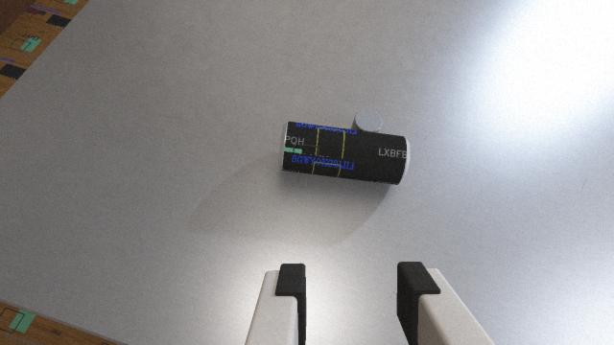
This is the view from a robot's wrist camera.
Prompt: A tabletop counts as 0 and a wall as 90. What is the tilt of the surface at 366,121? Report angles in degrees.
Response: 0

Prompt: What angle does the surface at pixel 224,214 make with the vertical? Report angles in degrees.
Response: 90

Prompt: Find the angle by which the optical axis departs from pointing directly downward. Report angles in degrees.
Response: 30

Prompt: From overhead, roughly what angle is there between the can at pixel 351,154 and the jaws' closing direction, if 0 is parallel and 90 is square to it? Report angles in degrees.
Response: 5

